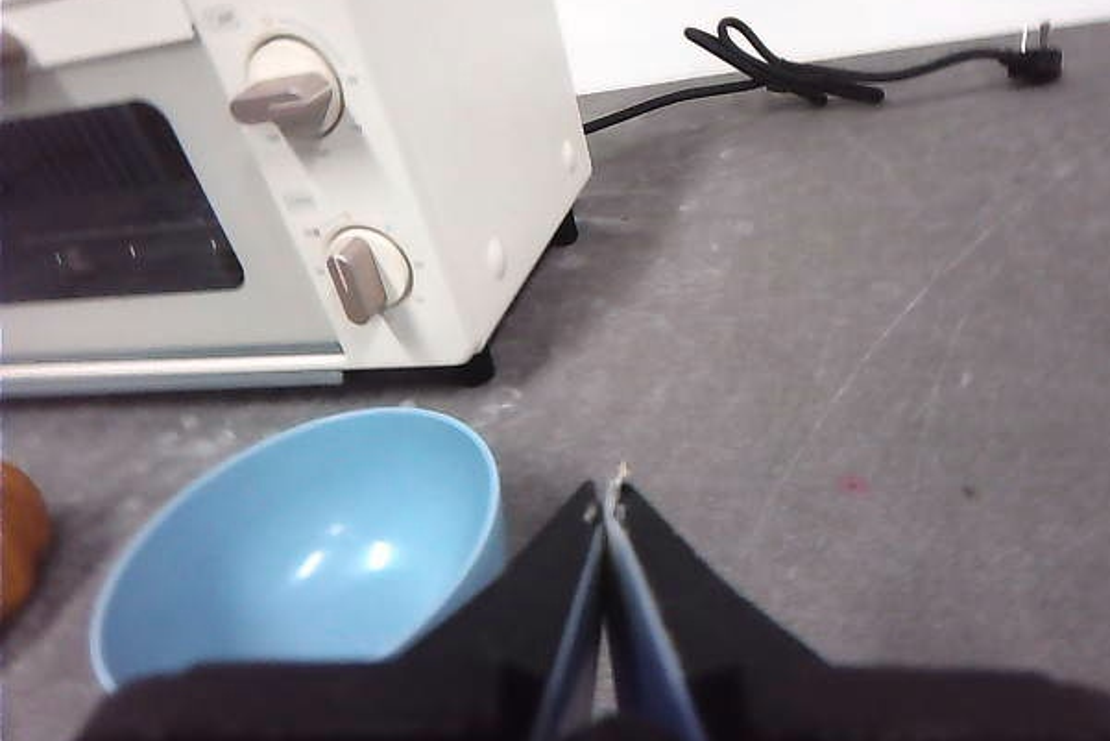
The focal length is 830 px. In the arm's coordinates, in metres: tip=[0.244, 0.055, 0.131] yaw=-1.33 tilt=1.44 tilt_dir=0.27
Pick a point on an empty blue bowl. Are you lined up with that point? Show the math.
Empty blue bowl: at (305, 538)
Spot straight below the gripper: below the picture
Gap right in the picture ≈ -0.128 m
Gap up in the picture ≈ 0.124 m
Picture right, in the arm's axes = (cos(yaw), sin(yaw)) = (cos(-1.33), sin(-1.33)) = (0.238, -0.971)
Picture up, in the arm's axes = (-sin(yaw), cos(yaw)) = (0.971, 0.238)
Move = gap right * picture right + gap up * picture up = -0.128 * (0.238, -0.971) + 0.124 * (0.971, 0.238) = (0.090, 0.154) m
New position = tip + move = (0.244, 0.055) + (0.090, 0.154) = (0.334, 0.209) m
Length of the move = sqrt(0.090^2 + 0.154^2) = 0.178 m
Lined up (within 0.02 m)? 0.178 >= 0.02, so no
